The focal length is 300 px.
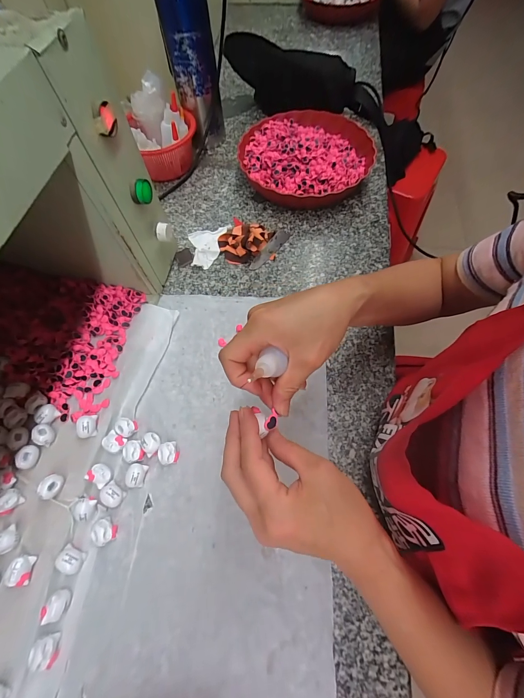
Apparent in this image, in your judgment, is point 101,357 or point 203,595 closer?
point 203,595

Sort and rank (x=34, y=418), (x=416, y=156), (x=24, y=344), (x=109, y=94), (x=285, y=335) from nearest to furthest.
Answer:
1. (x=285, y=335)
2. (x=34, y=418)
3. (x=24, y=344)
4. (x=109, y=94)
5. (x=416, y=156)

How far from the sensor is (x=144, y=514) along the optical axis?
1.122 ft

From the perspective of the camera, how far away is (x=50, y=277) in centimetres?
45.3

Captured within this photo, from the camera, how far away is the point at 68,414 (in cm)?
37.4

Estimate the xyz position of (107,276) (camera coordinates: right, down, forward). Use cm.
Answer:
(-22.7, -10.7, 43.5)

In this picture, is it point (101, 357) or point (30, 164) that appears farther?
point (101, 357)

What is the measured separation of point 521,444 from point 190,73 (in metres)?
0.70

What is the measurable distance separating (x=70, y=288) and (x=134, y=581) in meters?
0.40

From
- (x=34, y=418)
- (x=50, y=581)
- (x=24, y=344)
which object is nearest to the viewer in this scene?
(x=50, y=581)

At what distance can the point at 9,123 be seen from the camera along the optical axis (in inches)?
8.32

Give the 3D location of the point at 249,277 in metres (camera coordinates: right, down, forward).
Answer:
(-0.020, -0.116, 0.484)

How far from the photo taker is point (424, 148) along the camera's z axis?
1008mm

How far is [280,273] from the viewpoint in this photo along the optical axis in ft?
1.59

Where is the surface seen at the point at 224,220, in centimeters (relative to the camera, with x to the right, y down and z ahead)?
(-6.8, -23.4, 54.2)

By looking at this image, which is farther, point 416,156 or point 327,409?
point 416,156

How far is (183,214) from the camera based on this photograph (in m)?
0.55

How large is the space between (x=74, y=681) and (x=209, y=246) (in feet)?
1.80

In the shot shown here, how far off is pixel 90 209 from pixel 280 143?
1.272 ft

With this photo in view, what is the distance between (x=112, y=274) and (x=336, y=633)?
502mm

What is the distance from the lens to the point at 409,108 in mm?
1337

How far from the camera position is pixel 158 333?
1.420 ft

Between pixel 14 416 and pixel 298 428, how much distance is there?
0.35 metres
